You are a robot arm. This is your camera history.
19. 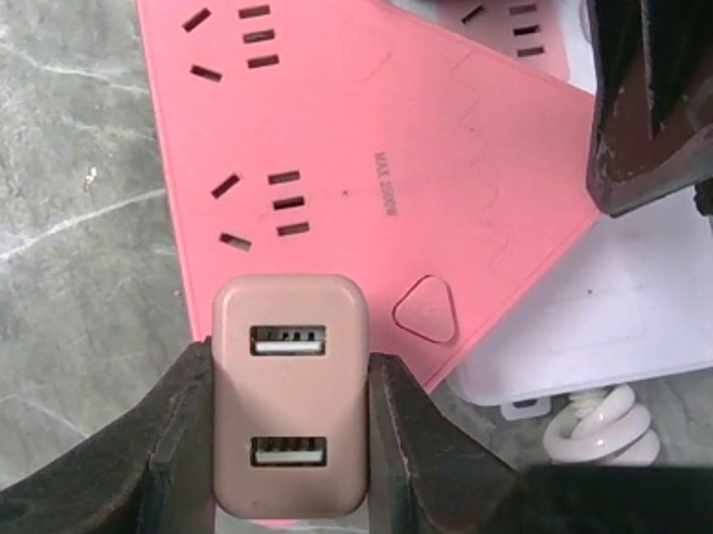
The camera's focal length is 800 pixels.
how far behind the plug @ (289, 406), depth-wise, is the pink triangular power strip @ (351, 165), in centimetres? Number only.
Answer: 6.4
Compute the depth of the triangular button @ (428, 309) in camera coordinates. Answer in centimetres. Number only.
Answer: 19.1
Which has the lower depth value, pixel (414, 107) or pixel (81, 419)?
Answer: pixel (414, 107)
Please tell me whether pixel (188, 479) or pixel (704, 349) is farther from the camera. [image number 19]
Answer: pixel (704, 349)
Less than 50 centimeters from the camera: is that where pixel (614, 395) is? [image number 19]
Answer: yes
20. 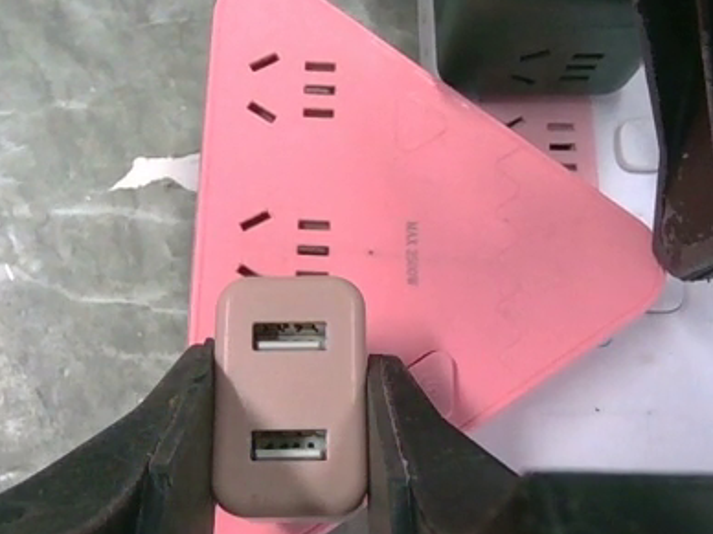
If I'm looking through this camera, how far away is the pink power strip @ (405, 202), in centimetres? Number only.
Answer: 19.4
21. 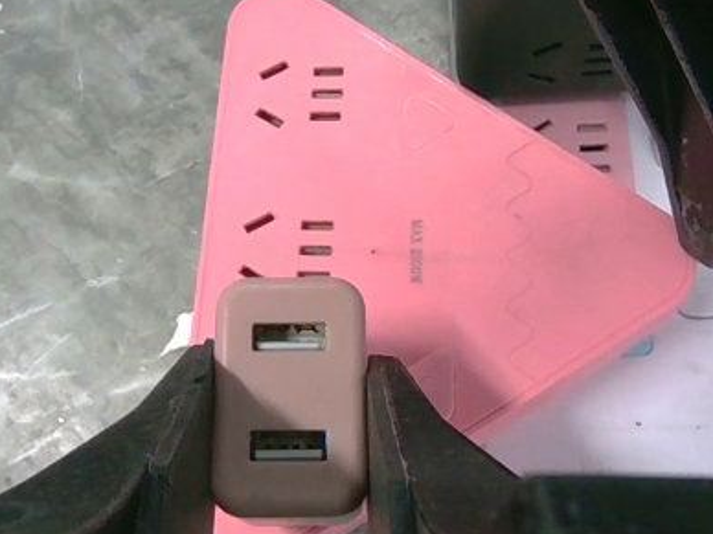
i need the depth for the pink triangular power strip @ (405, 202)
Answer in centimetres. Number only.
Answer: 19.0
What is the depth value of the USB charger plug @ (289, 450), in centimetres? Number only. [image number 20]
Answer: 12.8
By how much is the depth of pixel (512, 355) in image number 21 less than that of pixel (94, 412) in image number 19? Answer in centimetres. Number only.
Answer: 6.9
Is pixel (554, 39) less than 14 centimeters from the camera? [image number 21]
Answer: no
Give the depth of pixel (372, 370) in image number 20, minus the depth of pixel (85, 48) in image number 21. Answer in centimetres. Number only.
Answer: -15.2
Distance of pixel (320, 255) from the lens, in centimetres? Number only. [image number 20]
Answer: 19.0
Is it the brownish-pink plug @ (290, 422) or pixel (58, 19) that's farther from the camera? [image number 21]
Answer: pixel (58, 19)
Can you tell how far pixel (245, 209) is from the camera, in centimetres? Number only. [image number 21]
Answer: 19.2
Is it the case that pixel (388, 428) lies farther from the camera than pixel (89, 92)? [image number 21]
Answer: no
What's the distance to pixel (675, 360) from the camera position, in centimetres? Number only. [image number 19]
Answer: 22.4
